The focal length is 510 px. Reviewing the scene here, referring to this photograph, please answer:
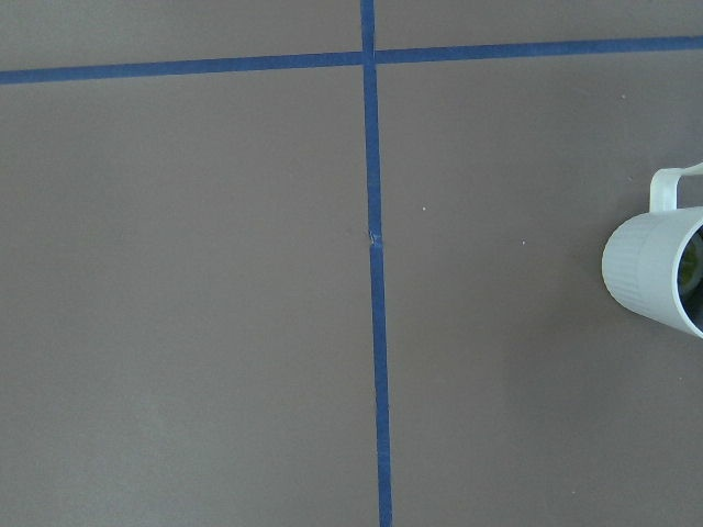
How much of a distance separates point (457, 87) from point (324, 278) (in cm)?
17.3

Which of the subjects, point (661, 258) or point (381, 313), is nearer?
point (661, 258)

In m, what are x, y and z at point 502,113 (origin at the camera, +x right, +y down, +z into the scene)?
(0.111, -0.113, 0.377)

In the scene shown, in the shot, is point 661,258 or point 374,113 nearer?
point 661,258

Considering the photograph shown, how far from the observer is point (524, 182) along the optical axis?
14.95 inches

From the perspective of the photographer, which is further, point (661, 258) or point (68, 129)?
point (68, 129)

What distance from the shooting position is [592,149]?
377mm

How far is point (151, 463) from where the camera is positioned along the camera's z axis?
403 millimetres

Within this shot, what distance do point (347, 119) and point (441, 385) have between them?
21.4 cm

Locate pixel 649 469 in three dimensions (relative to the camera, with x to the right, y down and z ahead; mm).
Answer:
(228, 156, 390)

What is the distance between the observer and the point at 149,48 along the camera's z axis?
0.383 meters

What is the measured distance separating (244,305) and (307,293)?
0.049 meters

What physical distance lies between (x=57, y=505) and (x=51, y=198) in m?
0.245

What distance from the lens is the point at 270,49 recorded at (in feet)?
1.247

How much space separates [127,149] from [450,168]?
24.4 cm

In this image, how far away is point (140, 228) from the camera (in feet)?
1.284

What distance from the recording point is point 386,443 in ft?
1.298

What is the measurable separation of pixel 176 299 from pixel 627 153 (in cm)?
35.6

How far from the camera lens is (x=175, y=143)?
38.6 cm

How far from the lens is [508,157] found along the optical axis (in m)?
0.379

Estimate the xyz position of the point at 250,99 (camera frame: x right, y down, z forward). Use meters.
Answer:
(-0.076, -0.125, 0.383)
